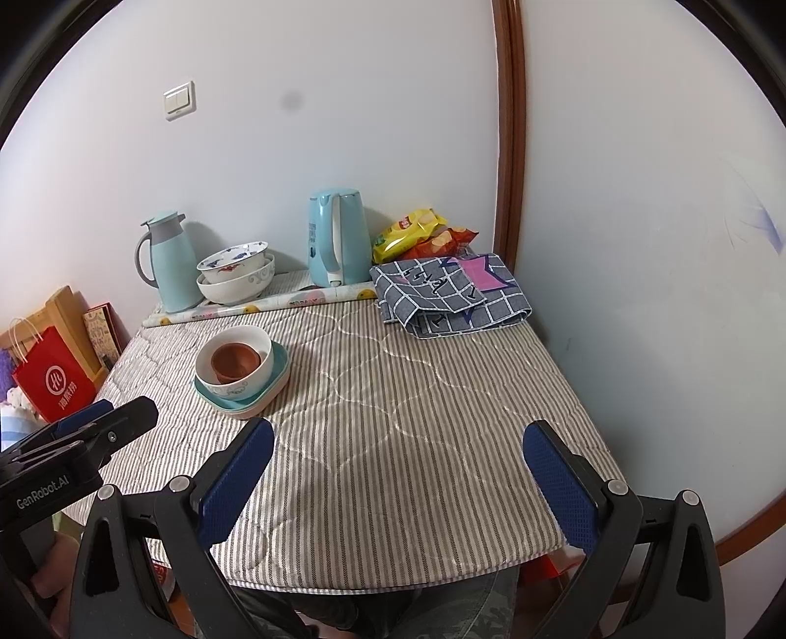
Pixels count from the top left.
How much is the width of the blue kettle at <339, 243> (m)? 0.131
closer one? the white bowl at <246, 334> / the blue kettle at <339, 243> white bowl
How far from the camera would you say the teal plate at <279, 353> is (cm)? 42.6
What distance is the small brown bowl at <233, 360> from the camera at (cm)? 39.1
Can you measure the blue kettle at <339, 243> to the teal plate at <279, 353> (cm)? 26.7
